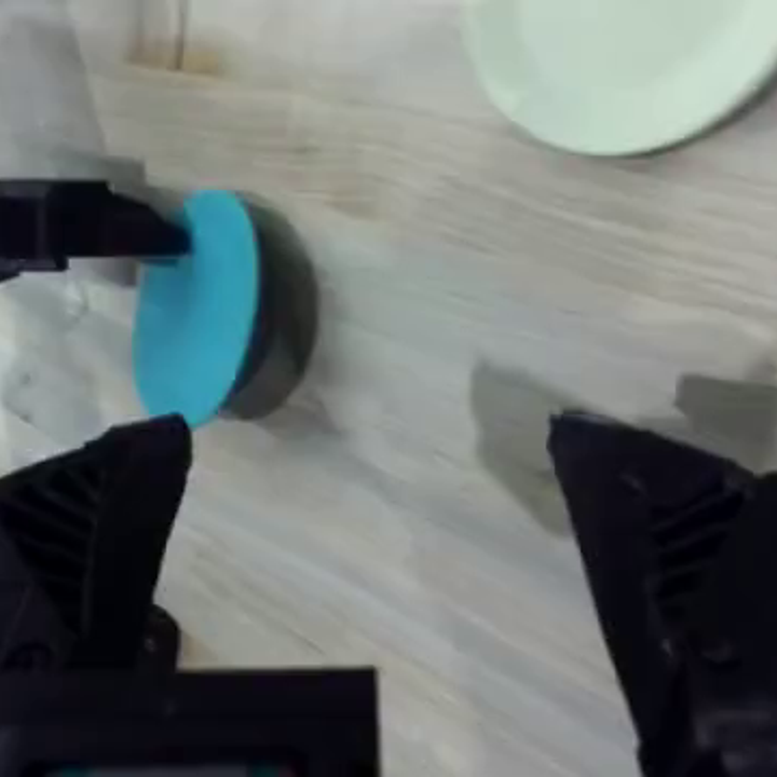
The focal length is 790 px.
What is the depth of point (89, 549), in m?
0.15
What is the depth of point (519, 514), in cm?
30.3
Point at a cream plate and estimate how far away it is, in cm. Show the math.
Position in the image: (637, 67)
Opposite edges: (478, 78), (775, 78)
Apparent span = 775 - 478 = 297 px
Actual span ≈ 9.7 cm
Distance from the camera = focal length × actual span / apparent span = 790 × 9.7 / 297 = 25.8 cm
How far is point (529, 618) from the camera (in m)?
0.31
